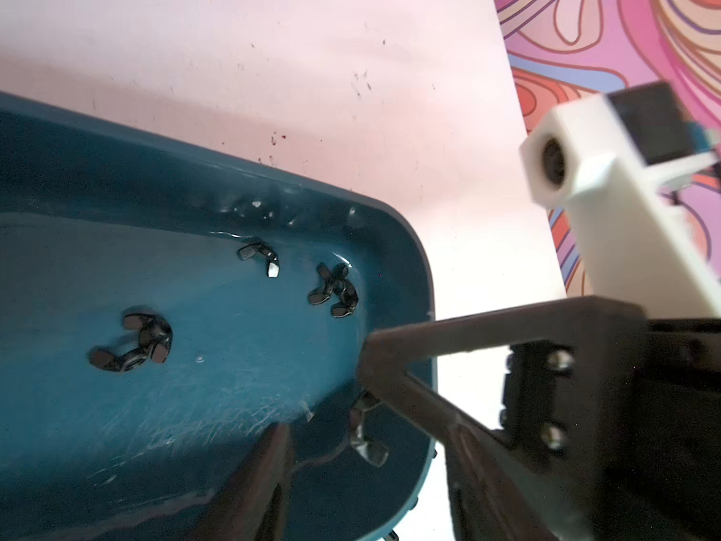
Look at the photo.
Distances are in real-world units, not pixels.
Distance of pixel x=632, y=335 relative to pixel x=35, y=206?

About 23.4 cm

Estimate the camera's range to pixel x=383, y=471.

About 19.5 cm

Tell me the distance from the viewpoint to pixel x=35, y=206.

About 14.3 cm

In this photo, does pixel x=236, y=400 lie less than 15 cm from the point the shot was taken from? True or false?

False

Let me know the depth of pixel x=632, y=335.

About 9.3 cm

Say the depth of pixel x=568, y=367.

About 10.0 cm

How far is pixel x=383, y=471 away from pixel x=236, y=400?

About 9.6 cm

In this photo, does pixel x=479, y=132 lie less than 73 cm from the point the shot was taken from? True or false?

True

